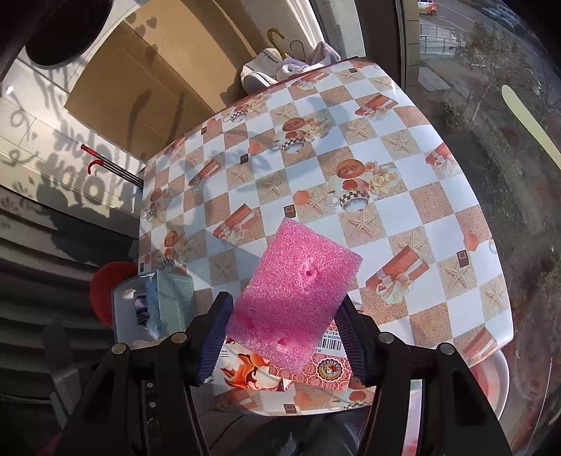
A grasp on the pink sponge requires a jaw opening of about 0.048 meters.
